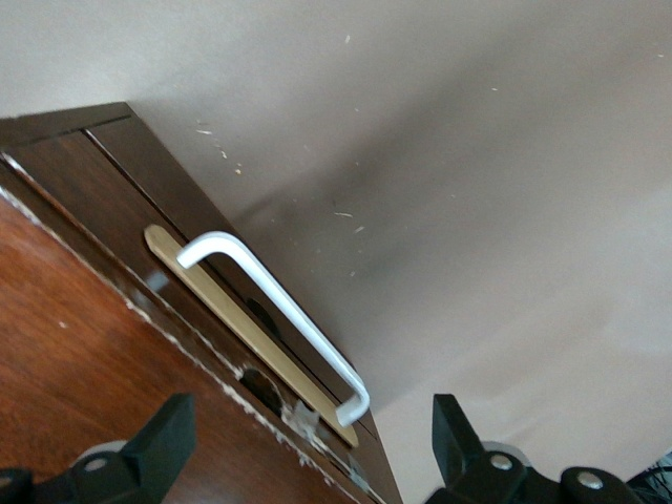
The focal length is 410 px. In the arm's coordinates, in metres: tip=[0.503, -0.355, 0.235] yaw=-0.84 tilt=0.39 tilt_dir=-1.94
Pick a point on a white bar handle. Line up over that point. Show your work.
White bar handle: at (286, 301)
Where the gripper would land: (294, 303)
Gap right in the picture ≈ -0.004 m
Gap up in the picture ≈ 0.001 m
Picture right, in the arm's axes = (cos(yaw), sin(yaw)) = (cos(-0.84), sin(-0.84)) = (0.667, -0.745)
Picture up, in the arm's axes = (-sin(yaw), cos(yaw)) = (0.745, 0.667)
Move = gap right × picture right + gap up × picture up = -0.004 × (0.667, -0.745) + 0.001 × (0.745, 0.667) = (-0.002, 0.004) m
New position = tip + move = (0.503, -0.355) + (-0.002, 0.004) = (0.501, -0.351) m
Distance to move = √((-0.002)² + 0.004²) = 0.004 m
Lined up before moving (within 0.02 m)? 0.004 < 0.02, so yes
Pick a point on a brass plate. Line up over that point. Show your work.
Brass plate: at (226, 305)
Where the gripper would land: (294, 303)
Gap right in the picture ≈ -0.039 m
Gap up in the picture ≈ 0.001 m
Picture right, in the arm's axes = (cos(yaw), sin(yaw)) = (cos(-0.84), sin(-0.84)) = (0.667, -0.745)
Picture up, in the arm's axes = (-sin(yaw), cos(yaw)) = (0.745, 0.667)
Move = gap right × picture right + gap up × picture up = -0.039 × (0.667, -0.745) + 0.001 × (0.745, 0.667) = (-0.025, 0.030) m
New position = tip + move = (0.503, -0.355) + (-0.025, 0.030) = (0.478, -0.325) m
Distance to move = √((-0.025)² + 0.030²) = 0.039 m
Lined up before moving (within 0.02 m)? 0.039 ≥ 0.02, so no
